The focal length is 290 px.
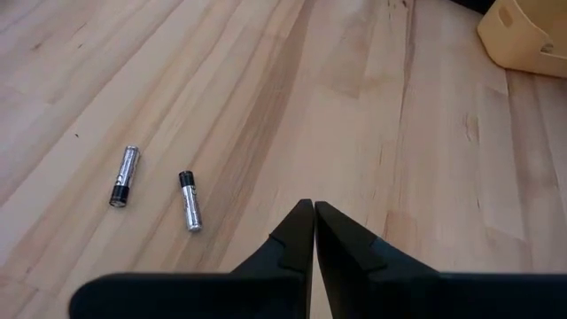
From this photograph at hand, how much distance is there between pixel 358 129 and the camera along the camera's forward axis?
0.273m

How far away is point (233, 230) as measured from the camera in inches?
8.02

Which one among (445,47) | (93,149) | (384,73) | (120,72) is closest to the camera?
(93,149)

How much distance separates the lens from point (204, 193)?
212 mm

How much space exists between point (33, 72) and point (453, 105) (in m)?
0.400

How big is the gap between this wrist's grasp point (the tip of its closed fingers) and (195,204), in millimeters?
117

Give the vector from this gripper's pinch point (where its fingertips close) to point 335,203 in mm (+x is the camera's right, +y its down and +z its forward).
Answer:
(30, 14, 122)

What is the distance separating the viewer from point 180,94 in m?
0.246

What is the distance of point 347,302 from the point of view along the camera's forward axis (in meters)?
0.068

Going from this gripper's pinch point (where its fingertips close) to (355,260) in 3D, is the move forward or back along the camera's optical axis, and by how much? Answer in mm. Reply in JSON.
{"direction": "back", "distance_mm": 48}

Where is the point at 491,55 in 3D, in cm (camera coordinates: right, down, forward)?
(27.4, -14.3, 37.8)

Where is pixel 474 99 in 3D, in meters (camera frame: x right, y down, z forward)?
(0.222, -0.074, 0.334)

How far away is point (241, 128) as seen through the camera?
0.244 metres

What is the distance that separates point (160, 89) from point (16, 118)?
0.101 meters

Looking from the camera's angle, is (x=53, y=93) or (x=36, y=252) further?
(x=53, y=93)

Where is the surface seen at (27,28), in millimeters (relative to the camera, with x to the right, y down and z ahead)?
(-220, -114, 242)

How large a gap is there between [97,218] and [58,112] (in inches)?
3.62

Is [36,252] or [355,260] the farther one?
[36,252]

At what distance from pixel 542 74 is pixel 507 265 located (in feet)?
1.010

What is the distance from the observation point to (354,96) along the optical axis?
0.292 metres

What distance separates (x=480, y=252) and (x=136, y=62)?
340 millimetres

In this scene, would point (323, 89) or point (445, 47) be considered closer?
point (323, 89)

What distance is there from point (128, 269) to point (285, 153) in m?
0.140

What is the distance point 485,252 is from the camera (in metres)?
0.243

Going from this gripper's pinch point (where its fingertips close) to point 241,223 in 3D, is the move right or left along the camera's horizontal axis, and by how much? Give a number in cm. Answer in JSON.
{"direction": "left", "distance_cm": 4.2}

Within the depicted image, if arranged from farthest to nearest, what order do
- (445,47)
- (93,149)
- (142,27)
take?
1. (445,47)
2. (142,27)
3. (93,149)

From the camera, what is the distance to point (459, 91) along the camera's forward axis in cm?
33.5
